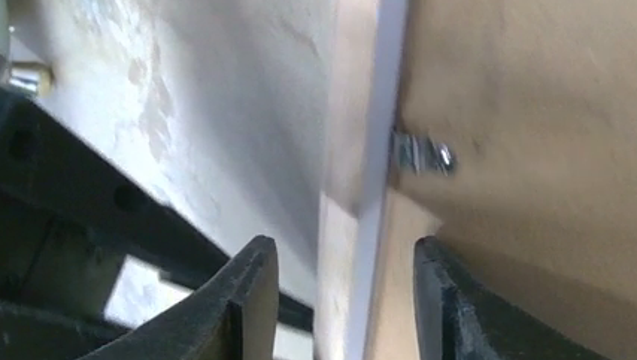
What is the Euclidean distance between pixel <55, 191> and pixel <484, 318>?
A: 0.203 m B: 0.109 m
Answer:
B
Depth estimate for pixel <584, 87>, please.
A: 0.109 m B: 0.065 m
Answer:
A
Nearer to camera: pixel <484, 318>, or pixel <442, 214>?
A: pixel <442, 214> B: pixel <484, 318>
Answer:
B
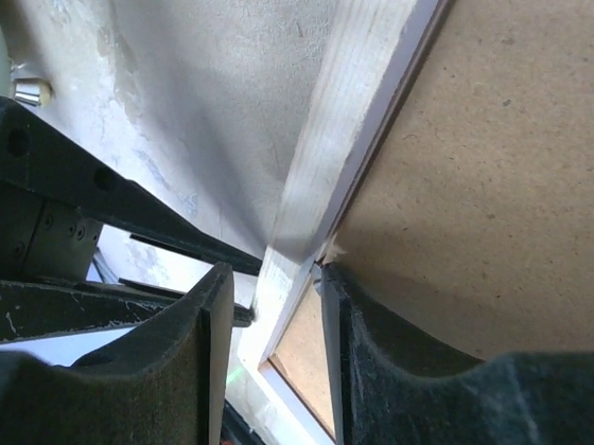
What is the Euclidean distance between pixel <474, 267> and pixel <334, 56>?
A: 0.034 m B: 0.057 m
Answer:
B
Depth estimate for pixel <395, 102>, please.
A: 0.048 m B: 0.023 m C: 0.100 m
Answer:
C
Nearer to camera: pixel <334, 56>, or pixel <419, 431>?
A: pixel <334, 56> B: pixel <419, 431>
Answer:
B
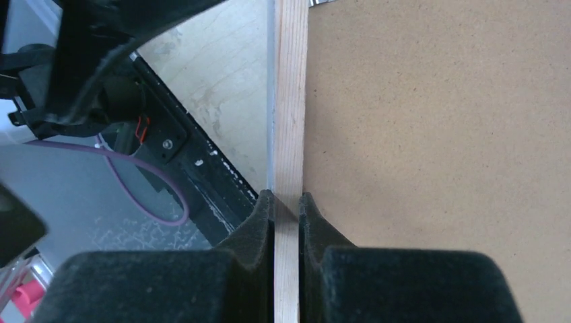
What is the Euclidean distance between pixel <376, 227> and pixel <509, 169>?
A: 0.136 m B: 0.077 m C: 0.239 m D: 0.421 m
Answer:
A
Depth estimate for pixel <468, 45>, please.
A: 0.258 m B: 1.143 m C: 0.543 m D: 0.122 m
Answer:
A
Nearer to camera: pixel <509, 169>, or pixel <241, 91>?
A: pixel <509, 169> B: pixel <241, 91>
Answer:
A
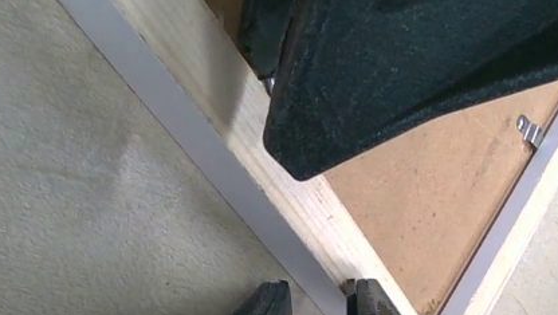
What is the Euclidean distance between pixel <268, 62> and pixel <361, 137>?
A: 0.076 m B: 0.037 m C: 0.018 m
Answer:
B
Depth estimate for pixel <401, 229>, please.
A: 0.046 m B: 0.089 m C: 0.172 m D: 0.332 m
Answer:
C
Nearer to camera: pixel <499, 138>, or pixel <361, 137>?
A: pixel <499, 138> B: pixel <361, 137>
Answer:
B
